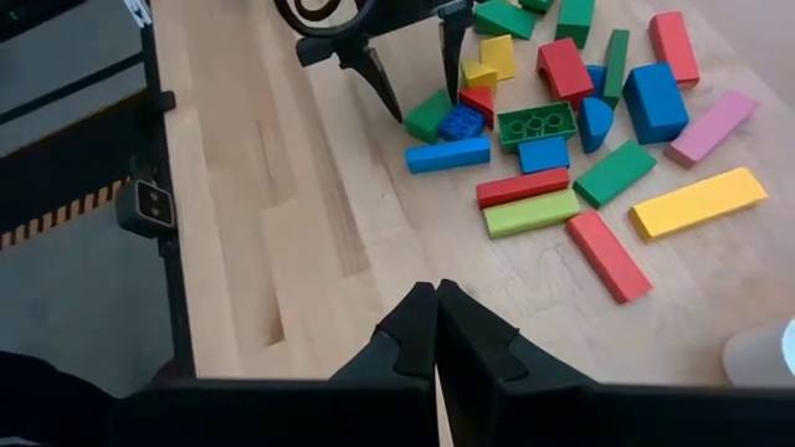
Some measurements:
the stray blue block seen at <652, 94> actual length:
67 mm
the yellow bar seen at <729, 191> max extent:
94 mm
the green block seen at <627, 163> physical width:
30 mm
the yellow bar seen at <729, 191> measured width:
30 mm
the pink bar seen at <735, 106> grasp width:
25 mm
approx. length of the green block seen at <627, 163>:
65 mm
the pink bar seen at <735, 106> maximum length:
80 mm
